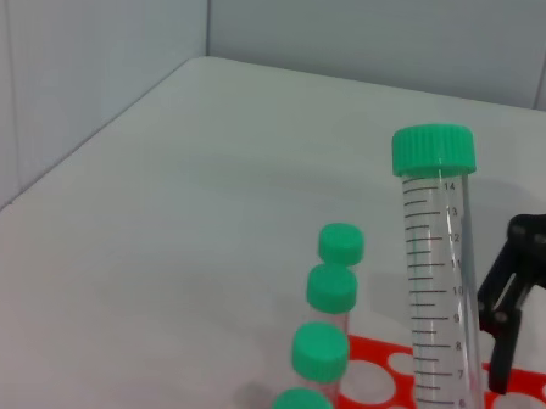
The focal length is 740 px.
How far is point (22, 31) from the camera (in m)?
0.514
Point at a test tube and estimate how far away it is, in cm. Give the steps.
Location: (321, 348)
Edges: (292, 353), (344, 368)
Size in the image = sqrt((344 - 292)**2 + (368 - 353)**2) = 54 px
True size ~ 1.9 cm
Depth = focal length * true size / size in the image = 740 * 1.9 / 54 = 26.0 cm
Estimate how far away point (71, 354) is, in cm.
40.6
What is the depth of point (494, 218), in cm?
58.6
